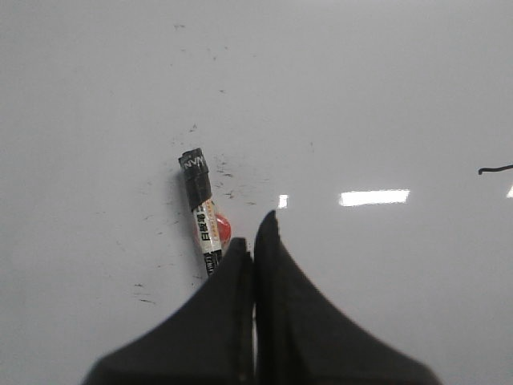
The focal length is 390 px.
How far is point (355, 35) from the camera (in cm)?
35.3
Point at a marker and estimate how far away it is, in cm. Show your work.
Pixel: (193, 164)
Edges: (193, 214), (214, 208)
Apparent span = √((214 − 193)² + (214 − 208)²) = 22 px
Actual span ≈ 1.7 cm
Depth = focal length × actual span ÷ apparent span = 390 × 1.7 ÷ 22 = 30.1 cm
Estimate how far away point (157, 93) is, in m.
0.344
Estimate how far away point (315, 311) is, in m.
0.075
